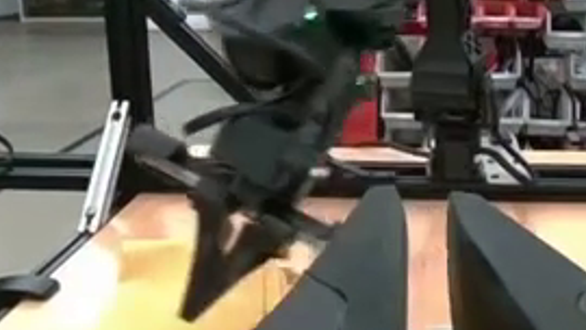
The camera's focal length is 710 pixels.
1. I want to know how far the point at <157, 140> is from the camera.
Maybe 483 mm.
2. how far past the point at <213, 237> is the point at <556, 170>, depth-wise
I'd say 326 mm.
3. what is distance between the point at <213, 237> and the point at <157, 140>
Just about 76 mm.
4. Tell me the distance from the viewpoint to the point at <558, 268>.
76 mm or so.
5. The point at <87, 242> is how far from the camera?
The depth is 713 mm.
